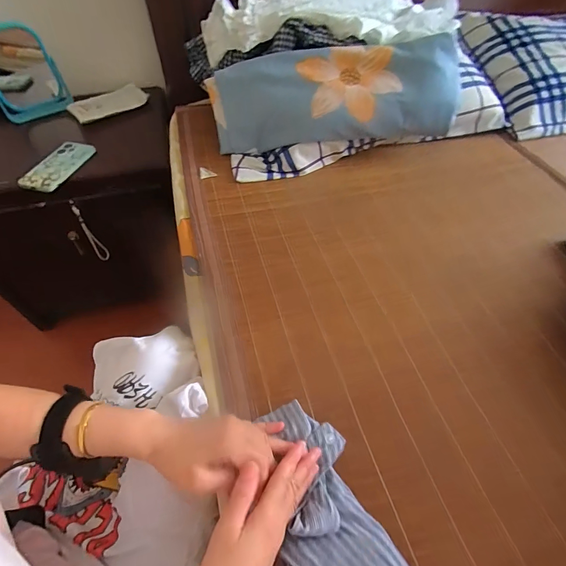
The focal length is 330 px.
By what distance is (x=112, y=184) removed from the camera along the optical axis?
28.83 inches

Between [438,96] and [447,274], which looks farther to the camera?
[438,96]

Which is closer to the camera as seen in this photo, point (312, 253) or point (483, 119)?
point (312, 253)

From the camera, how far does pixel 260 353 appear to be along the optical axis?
1.508 feet

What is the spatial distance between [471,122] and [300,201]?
1.485ft

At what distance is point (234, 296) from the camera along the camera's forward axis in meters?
0.518

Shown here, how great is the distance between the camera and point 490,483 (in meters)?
0.359

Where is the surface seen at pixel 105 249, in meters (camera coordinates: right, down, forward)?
(-0.441, -0.082, 0.830)

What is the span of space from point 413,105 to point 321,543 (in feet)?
2.345

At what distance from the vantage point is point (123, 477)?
403 mm

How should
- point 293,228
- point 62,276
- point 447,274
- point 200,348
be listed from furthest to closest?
point 62,276, point 293,228, point 447,274, point 200,348

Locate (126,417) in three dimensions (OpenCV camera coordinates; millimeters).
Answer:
(-158, 136, 329)

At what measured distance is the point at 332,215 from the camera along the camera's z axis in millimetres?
628

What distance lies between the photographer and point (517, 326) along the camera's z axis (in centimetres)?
47.7

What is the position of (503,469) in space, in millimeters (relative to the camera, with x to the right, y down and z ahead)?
(245, 208, 367)

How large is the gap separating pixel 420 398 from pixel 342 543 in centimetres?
19.0

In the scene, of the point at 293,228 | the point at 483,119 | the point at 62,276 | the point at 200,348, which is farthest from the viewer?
the point at 62,276

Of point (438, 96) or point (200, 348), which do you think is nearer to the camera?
point (200, 348)

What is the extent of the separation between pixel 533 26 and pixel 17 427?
1.260 metres

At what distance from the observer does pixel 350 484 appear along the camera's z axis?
1.206ft

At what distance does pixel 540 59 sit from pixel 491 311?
69.5 centimetres

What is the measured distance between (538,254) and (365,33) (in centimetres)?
50.5

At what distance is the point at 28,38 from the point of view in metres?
1.108
